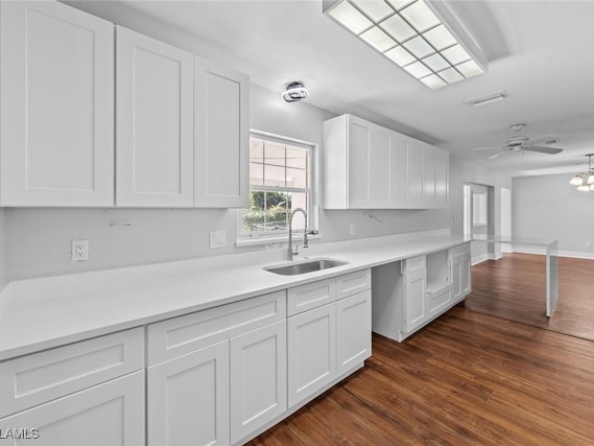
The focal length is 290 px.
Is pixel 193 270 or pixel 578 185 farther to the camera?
pixel 578 185

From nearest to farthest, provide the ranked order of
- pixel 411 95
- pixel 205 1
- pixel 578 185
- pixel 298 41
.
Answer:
pixel 205 1, pixel 298 41, pixel 411 95, pixel 578 185

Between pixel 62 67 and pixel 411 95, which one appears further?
pixel 411 95

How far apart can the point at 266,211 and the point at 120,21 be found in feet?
5.13

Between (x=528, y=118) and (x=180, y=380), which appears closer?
(x=180, y=380)

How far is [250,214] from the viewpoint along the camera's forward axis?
2410 millimetres

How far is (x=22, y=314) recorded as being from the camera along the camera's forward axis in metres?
1.23

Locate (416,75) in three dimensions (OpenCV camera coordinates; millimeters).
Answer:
(892, -1102, 2125)

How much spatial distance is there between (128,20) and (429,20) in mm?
1647

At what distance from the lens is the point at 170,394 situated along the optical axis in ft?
4.20

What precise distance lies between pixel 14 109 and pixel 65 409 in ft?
3.88

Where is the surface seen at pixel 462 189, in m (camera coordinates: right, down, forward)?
(3.40, -0.68, 5.79)

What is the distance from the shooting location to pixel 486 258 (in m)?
7.18

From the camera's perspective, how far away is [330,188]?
9.28ft

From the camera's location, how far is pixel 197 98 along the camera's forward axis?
5.53ft

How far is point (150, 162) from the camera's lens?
1530 mm

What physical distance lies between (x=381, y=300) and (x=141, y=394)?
230 cm

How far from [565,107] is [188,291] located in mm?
3852

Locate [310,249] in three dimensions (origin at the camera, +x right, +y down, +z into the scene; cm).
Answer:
(13, 25, 275)

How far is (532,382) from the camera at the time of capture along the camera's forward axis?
6.98ft

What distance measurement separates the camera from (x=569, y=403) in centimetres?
189

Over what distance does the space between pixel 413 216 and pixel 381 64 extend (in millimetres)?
2763

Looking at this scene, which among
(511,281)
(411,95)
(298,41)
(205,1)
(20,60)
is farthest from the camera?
(511,281)
